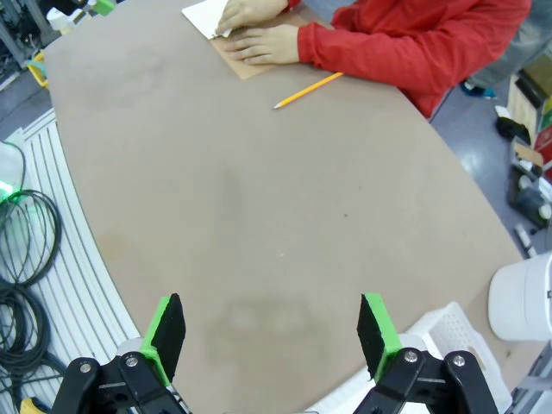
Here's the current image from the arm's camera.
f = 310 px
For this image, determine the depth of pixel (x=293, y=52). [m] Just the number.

0.52

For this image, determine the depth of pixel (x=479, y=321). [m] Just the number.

0.42

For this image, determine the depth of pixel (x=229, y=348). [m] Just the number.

0.40

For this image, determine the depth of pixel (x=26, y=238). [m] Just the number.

0.56

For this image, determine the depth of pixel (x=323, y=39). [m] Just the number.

0.49

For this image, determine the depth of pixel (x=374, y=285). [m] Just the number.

0.43

